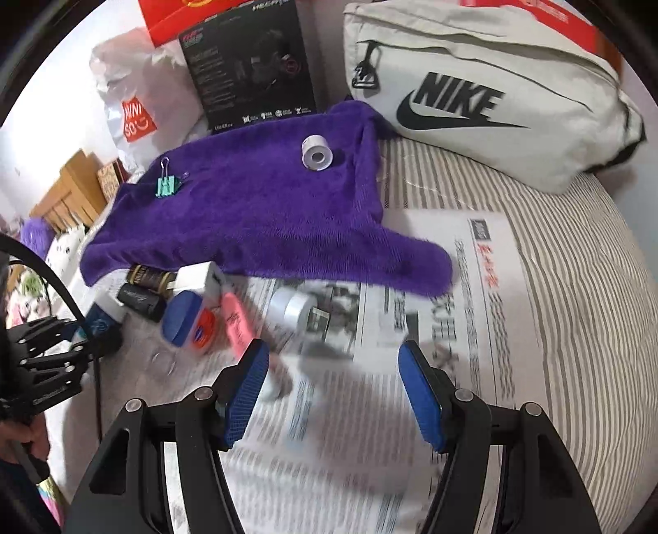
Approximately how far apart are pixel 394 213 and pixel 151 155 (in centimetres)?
46.5

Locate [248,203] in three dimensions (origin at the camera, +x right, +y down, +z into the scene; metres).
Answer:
(-0.082, -0.073, 0.225)

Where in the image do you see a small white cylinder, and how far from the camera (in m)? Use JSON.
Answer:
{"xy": [293, 308], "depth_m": 0.135}

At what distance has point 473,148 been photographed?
21.3 cm

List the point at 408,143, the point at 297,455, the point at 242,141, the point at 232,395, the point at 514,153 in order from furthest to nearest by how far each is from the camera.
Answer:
the point at 242,141
the point at 408,143
the point at 514,153
the point at 297,455
the point at 232,395

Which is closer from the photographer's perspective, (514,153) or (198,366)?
(198,366)

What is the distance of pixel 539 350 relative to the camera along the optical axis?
0.11 meters

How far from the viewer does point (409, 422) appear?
108 millimetres

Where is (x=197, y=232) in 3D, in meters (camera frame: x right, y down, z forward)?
(-0.099, -0.034, 0.161)

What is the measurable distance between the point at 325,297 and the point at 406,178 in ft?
0.48

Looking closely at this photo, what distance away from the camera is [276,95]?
0.32 meters

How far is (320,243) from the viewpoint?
144 millimetres

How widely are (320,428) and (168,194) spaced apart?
0.32m

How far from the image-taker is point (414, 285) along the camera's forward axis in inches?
5.81

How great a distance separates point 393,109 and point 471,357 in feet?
0.87

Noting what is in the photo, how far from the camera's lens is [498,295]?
0.452ft

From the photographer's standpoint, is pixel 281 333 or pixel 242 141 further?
pixel 242 141

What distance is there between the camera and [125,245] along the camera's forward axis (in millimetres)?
183

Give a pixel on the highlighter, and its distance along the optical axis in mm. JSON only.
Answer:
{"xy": [237, 325], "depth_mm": 146}

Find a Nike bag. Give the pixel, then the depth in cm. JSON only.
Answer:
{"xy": [485, 95], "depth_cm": 16.1}
